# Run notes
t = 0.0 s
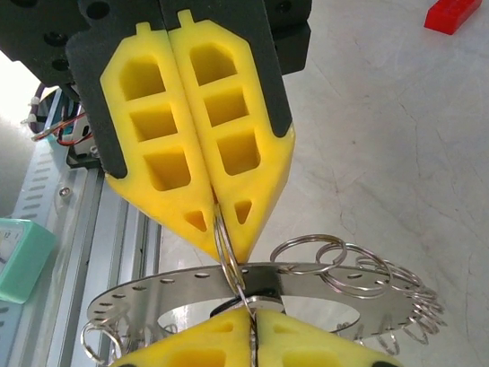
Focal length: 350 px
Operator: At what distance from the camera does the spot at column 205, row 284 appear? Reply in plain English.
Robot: Looking through the camera, the spot at column 205, row 284 is about 4.4 in away.
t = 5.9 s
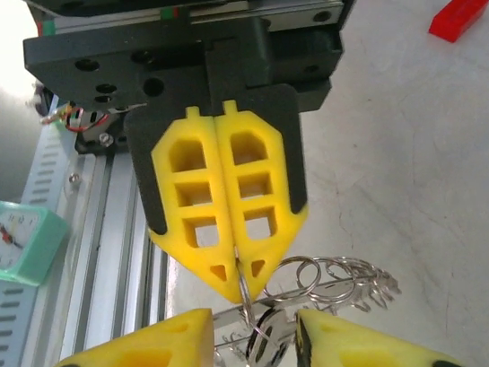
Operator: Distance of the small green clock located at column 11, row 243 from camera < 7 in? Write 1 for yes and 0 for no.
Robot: 0
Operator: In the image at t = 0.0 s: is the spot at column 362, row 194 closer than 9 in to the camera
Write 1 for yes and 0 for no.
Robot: 0
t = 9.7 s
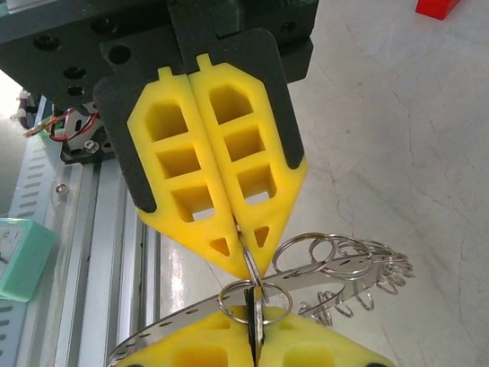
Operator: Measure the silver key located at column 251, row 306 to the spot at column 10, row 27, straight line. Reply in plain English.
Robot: In the real scene, the silver key located at column 251, row 306 and the spot at column 10, row 27 are separated by 3.8 in, point to point.
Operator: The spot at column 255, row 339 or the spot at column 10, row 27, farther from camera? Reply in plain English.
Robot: Between the spot at column 255, row 339 and the spot at column 10, row 27, the more distant from the lens is the spot at column 10, row 27.
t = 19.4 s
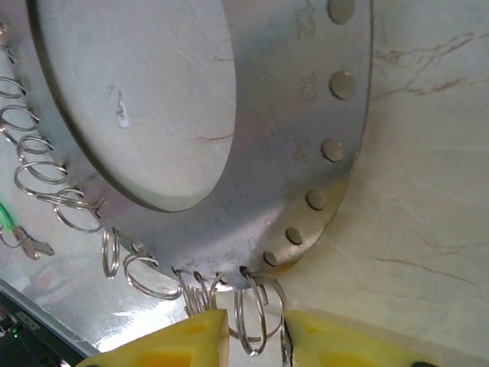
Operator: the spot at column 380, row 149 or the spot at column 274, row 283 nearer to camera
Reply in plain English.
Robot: When the spot at column 380, row 149 and the spot at column 274, row 283 are compared by distance to the camera, the closer is the spot at column 380, row 149.
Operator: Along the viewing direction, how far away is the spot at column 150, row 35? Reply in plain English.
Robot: The spot at column 150, row 35 appears at a camera distance of 3.5 in.
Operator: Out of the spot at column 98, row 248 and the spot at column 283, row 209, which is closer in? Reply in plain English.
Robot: Measured from the camera, the closer of the spot at column 98, row 248 and the spot at column 283, row 209 is the spot at column 283, row 209.
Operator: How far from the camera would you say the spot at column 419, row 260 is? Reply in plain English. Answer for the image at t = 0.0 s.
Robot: In camera coordinates, the spot at column 419, row 260 has a depth of 9.7 in.
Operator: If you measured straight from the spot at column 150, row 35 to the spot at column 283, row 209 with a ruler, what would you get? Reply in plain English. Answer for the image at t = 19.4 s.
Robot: The segment joining the spot at column 150, row 35 and the spot at column 283, row 209 has a length of 2.1 in.
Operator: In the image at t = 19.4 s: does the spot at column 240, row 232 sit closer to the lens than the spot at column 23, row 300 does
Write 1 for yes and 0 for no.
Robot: 1
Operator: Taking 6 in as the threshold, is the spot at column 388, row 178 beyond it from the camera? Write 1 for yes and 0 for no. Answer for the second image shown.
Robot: 1
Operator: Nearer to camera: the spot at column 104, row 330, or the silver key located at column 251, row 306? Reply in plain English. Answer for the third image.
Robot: Between the spot at column 104, row 330 and the silver key located at column 251, row 306, the lens is nearest to the silver key located at column 251, row 306.
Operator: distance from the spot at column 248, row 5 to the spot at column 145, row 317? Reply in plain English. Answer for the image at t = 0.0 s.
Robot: The estimated distance from the spot at column 145, row 317 to the spot at column 248, row 5 is 4.4 in.
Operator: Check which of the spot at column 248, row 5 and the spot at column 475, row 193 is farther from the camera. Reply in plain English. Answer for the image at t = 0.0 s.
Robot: Of the spot at column 248, row 5 and the spot at column 475, row 193, the one sitting further away is the spot at column 475, row 193.
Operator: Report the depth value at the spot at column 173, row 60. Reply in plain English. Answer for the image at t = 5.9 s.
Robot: The spot at column 173, row 60 sits 4.3 in from the camera.
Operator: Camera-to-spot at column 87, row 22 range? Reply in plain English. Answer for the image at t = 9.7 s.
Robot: Relative to the camera, the spot at column 87, row 22 sits at a depth of 3.8 in.
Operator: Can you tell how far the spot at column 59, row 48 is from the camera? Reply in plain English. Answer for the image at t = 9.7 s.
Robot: From the look of it, the spot at column 59, row 48 is 4.0 in from the camera.
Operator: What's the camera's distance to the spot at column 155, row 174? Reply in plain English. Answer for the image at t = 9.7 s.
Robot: Measured from the camera, the spot at column 155, row 174 is 3.8 in away.
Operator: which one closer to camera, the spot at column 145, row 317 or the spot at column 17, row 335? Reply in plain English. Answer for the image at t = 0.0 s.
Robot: Between the spot at column 17, row 335 and the spot at column 145, row 317, the nearer to the camera turns out to be the spot at column 145, row 317.
